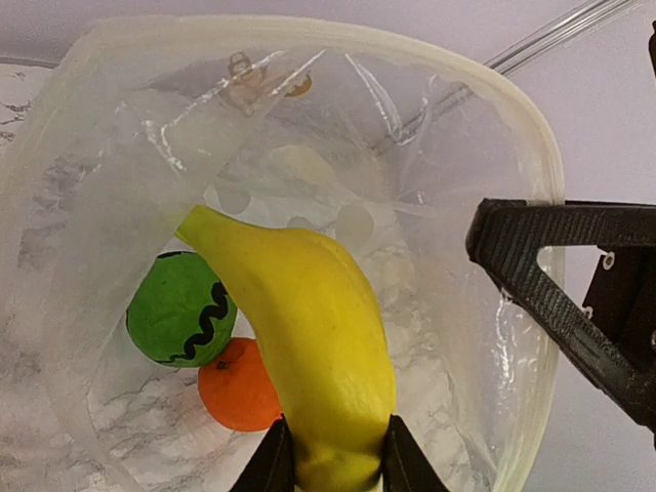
Prompt: Does the camera see pixel (234,408) at a greater distance than pixel (308,320)?
Response: Yes.

Prompt: Tell me the distance from the camera to pixel (559,116). Tell me briefly.
Response: Roughly 47.4 centimetres.

Prompt: I'd like the distance from the camera to pixel (464,474). Tell me briefly.
Response: Looks like 50.6 centimetres.

Prompt: So how far is pixel (559,116) from pixel (464,474)? Tell me briefly.
Response: roughly 64.9 centimetres

Prompt: From where this photo was taken, how far away is pixel (222,227)? Tell me briefly.
Response: Somewhere near 9.3 centimetres.

Prompt: Check whether the distance from the camera to pixel (301,283) is below 6 centimetres.
Response: No.

